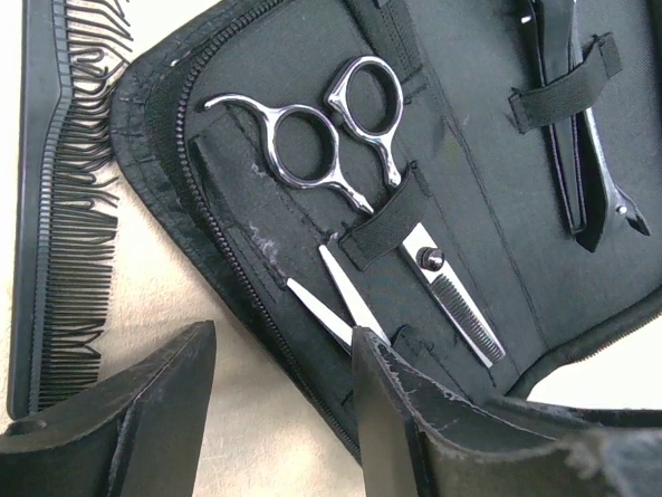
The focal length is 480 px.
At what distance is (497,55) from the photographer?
0.180m

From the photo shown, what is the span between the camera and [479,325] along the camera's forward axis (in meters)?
0.207

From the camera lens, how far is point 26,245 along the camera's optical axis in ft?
0.394

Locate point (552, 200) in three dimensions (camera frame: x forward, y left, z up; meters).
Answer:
(0.207, -0.093, 0.020)

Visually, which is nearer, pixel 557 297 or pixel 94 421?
pixel 94 421

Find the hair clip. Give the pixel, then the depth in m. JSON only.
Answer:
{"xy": [595, 150], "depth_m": 0.187}

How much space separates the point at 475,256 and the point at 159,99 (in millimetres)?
136

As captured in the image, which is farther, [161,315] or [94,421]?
[161,315]

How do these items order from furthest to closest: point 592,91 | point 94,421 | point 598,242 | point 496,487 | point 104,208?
point 598,242 > point 592,91 > point 104,208 > point 94,421 > point 496,487

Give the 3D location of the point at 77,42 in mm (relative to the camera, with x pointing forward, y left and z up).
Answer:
(120, 65, 53)

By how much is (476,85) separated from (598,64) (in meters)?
0.044

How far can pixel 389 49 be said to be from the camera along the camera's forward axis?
6.26 inches

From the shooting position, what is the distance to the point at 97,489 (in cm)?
6.2

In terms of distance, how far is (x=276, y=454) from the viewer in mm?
175

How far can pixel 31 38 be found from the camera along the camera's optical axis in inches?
4.51

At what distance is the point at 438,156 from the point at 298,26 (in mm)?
70

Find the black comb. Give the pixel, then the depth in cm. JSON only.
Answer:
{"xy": [55, 208], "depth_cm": 12.2}

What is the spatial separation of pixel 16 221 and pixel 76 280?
21 millimetres

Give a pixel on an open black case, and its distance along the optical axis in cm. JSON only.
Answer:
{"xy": [485, 85], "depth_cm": 18.1}

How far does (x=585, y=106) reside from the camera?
0.181 metres
